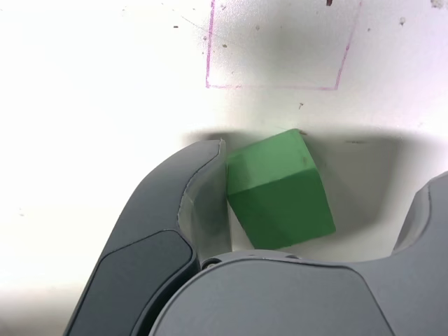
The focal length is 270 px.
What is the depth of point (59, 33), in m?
0.122
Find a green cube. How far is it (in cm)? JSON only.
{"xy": [281, 192], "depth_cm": 12.0}
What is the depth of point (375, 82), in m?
0.128
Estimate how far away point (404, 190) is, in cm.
15.9
